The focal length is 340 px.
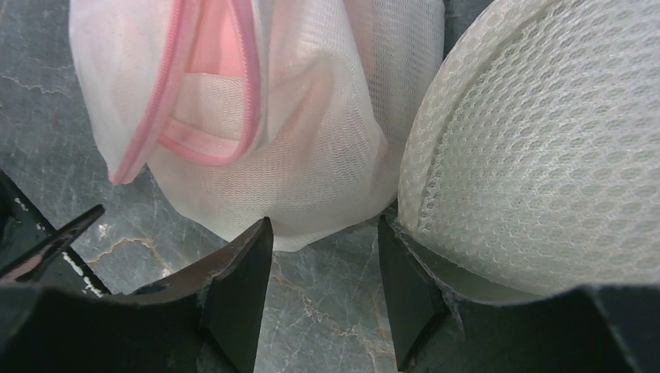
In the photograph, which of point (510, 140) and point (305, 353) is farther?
point (305, 353)

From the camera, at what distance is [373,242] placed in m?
0.166

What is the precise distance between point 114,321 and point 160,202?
19.1 cm

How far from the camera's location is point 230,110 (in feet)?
0.428

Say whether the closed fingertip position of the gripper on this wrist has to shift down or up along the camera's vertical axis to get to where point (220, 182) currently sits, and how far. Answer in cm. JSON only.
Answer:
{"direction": "up", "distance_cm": 1.9}

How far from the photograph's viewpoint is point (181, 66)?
130 millimetres

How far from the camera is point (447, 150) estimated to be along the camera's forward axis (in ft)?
0.402

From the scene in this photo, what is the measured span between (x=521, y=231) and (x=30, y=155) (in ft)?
1.136

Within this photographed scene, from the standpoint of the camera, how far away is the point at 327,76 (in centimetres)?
11.7

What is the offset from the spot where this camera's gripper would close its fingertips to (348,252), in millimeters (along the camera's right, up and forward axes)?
(12, -16, 21)

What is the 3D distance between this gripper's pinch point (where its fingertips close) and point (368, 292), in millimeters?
45

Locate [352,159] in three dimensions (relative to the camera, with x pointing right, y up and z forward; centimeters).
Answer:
(0.9, 1.1, 13.1)

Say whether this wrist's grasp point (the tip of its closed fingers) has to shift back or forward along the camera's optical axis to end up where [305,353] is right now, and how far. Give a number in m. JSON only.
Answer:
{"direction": "forward", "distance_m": 0.028}

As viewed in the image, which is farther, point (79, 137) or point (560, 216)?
point (79, 137)

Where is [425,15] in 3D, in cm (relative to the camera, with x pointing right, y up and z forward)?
(4.3, 7.6, 14.7)

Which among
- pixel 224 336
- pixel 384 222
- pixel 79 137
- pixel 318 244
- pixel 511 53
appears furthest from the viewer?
pixel 79 137

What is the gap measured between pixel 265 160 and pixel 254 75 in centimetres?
3.6

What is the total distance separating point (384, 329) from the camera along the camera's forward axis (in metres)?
0.163

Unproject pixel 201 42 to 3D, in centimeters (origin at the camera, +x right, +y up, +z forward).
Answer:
(-4.9, 5.7, 13.0)

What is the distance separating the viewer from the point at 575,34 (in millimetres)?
95

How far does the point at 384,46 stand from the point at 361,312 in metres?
0.125

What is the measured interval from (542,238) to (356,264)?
82 mm

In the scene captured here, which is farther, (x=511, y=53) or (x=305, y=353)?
(x=305, y=353)

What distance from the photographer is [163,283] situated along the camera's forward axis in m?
0.081

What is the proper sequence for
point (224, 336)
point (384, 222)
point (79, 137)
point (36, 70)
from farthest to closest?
point (36, 70)
point (79, 137)
point (384, 222)
point (224, 336)

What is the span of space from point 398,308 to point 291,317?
0.090 m

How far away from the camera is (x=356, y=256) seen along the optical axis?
0.169m
